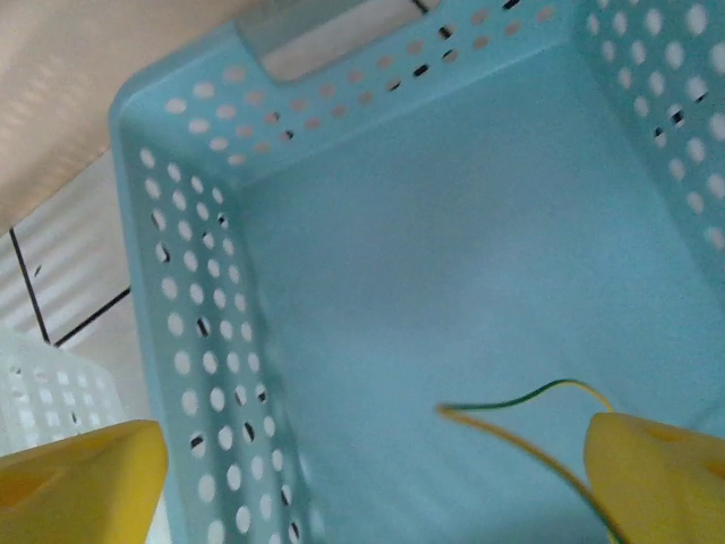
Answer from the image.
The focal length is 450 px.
Prompt: Tell me whether the jaws would still fall short of the blue basket at 204,329 once pushed 4 centimeters along their axis.
A: Yes
B: No
Response: A

Prompt: lateral delta fingertips to the blue basket at 204,329
A: right: 7 centimeters
B: left: 7 centimeters
Response: B

